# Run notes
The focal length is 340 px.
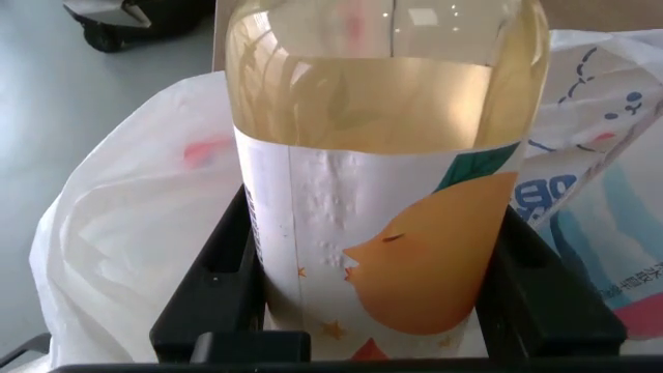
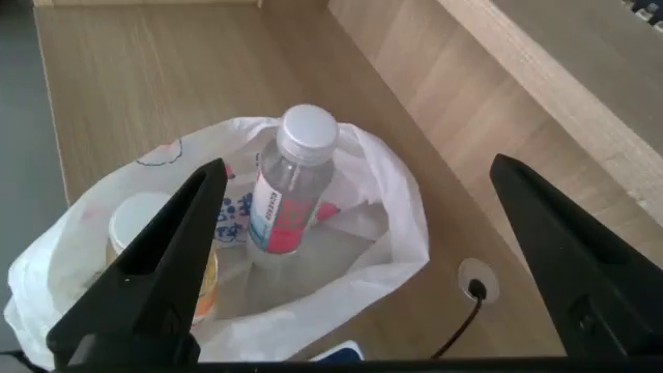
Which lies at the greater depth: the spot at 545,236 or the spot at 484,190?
spot at 484,190

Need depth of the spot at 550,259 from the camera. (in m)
0.090

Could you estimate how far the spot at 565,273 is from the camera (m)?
0.084

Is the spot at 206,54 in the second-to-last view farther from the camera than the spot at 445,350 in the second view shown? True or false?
True.

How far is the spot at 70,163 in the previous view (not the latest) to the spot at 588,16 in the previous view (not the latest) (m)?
1.228

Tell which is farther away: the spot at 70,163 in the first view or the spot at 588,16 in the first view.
spot at 70,163 in the first view

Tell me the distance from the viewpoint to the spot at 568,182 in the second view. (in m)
0.374

